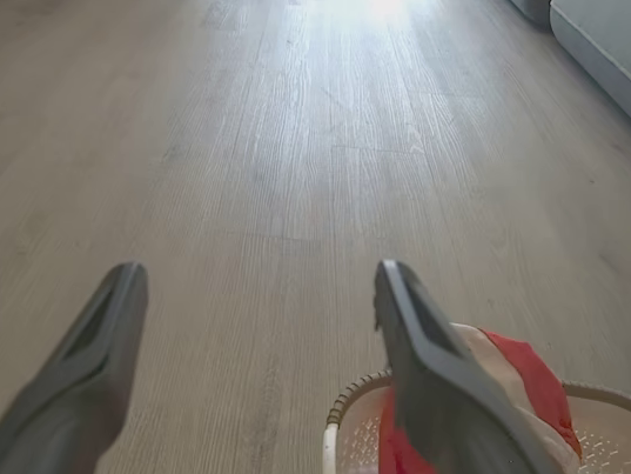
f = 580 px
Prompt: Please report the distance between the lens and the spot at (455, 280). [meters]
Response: It's roughly 0.845 m from the lens.

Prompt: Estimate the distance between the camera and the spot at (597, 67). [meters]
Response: I'd estimate 1.418 m.

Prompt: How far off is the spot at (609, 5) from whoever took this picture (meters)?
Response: Depth: 1.358 m.

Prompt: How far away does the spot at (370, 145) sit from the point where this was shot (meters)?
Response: The depth is 1.140 m.

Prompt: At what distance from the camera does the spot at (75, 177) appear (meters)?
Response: 0.950 m, roughly.

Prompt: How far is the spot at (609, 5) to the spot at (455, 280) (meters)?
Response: That's roughly 0.934 m.

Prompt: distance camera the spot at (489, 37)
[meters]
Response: Somewhere near 1.763 m.

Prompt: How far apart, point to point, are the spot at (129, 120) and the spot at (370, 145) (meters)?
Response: approx 0.485 m

